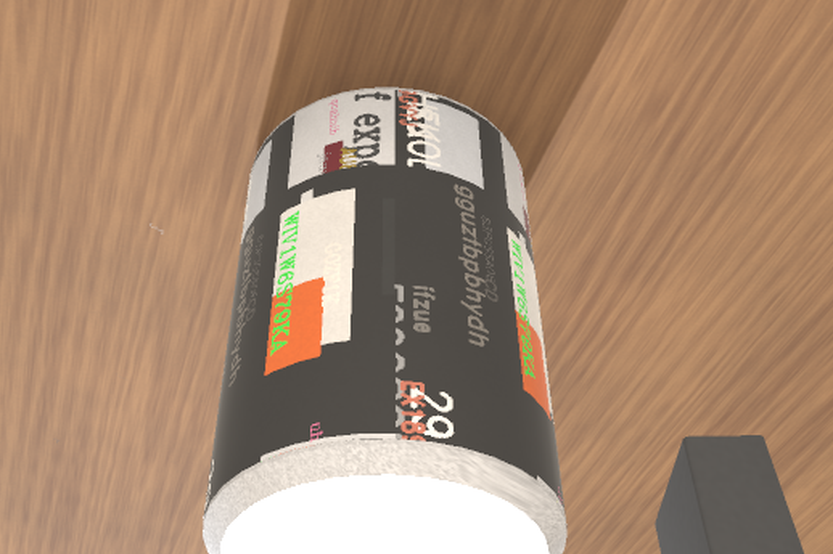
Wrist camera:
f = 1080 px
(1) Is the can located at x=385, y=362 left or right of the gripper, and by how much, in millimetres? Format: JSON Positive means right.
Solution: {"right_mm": 11}
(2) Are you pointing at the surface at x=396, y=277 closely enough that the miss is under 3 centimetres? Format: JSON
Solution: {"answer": false}
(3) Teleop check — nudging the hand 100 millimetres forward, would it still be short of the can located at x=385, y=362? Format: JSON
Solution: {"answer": false}
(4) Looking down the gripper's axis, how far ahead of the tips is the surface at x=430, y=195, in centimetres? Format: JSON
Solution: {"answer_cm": 11.6}
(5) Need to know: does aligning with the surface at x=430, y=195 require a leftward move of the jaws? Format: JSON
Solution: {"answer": false}
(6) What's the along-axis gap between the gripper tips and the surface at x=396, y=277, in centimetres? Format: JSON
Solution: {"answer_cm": 9.0}
